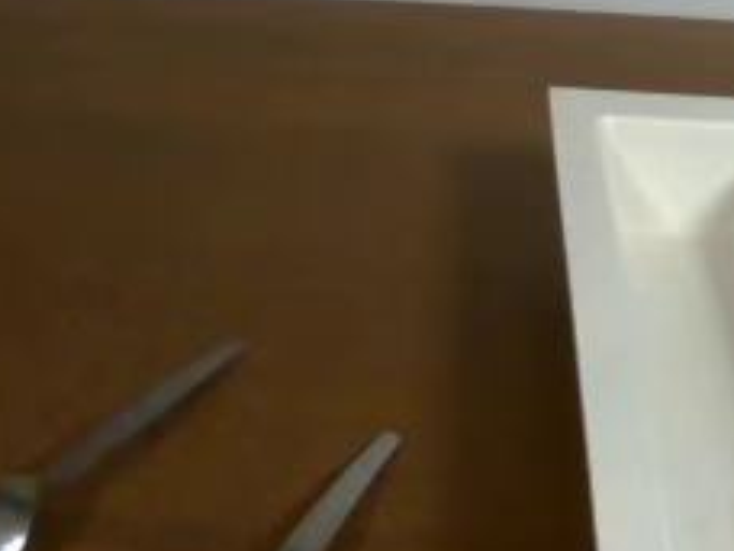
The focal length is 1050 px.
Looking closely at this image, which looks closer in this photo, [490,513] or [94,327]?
[490,513]

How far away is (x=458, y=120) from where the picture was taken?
484 millimetres

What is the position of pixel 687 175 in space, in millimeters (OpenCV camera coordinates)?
(126, -39, 397)

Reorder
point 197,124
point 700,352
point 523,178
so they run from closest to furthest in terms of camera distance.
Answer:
point 700,352, point 523,178, point 197,124

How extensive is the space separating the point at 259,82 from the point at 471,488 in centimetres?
27.6

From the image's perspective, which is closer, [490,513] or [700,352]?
[490,513]

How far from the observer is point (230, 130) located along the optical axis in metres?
0.480

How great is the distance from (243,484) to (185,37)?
31.7 cm

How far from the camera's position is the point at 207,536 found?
29.7cm

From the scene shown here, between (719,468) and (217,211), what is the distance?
0.219m

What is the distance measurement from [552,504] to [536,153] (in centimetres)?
20.2

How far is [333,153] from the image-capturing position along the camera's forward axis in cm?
46.3

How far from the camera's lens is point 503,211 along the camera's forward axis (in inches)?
16.67

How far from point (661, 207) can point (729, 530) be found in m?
0.149

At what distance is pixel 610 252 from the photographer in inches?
12.52

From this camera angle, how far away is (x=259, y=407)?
0.337 metres

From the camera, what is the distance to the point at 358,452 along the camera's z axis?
1.051ft

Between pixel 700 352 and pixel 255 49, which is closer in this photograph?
pixel 700 352

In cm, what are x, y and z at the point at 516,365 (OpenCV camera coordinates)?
(5.1, 3.0, 34.9)

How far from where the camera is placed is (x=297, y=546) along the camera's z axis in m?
0.292

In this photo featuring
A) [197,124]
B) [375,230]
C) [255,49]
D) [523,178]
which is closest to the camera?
[375,230]

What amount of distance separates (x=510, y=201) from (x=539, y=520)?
167 mm

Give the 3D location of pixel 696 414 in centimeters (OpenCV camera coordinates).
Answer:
(10.6, 4.4, 32.8)
